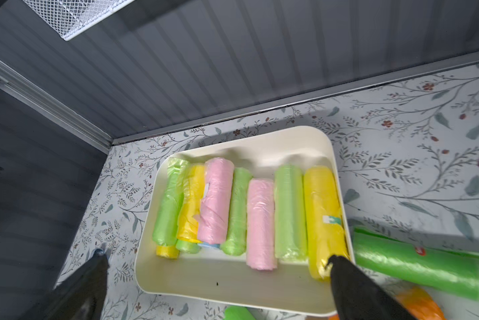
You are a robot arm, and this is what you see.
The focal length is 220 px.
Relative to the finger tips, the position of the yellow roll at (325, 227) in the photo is higher.
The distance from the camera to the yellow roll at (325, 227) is 32.5 centimetres.
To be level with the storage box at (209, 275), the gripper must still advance 20.7 centimetres.
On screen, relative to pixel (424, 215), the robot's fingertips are lower.
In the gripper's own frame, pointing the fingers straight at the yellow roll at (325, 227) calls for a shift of 15.0 centimetres to the right and 16.2 centimetres down.
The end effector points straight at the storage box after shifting 2.3 centimetres to the left and 30.9 centimetres down.
